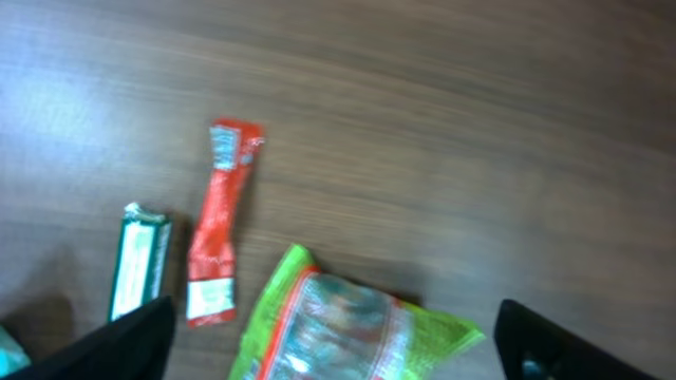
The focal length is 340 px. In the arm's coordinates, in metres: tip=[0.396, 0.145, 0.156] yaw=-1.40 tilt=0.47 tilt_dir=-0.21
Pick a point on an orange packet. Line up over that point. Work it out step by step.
Orange packet: at (236, 133)
Spot straight below the gripper: (293, 236)
Offset right in the image ≈ -0.043 m
Offset up in the image ≈ 0.076 m
Image right, in the arm's axes = (cos(yaw), sin(yaw)) = (cos(-1.40), sin(-1.40)) = (0.170, -0.985)
Image up, in the arm's axes = (-sin(yaw), cos(yaw)) = (0.985, 0.170)
Move = offset right × image right + offset up × image up = -0.043 × (0.170, -0.985) + 0.076 × (0.985, 0.170) = (0.068, 0.055) m
New position = tip + move = (0.396, 0.145) + (0.068, 0.055) = (0.464, 0.200) m
Distance to move = √(0.068² + 0.055²) = 0.087 m
Lined up before the move (within 0.02 m)? 0.087 ≥ 0.02, so no
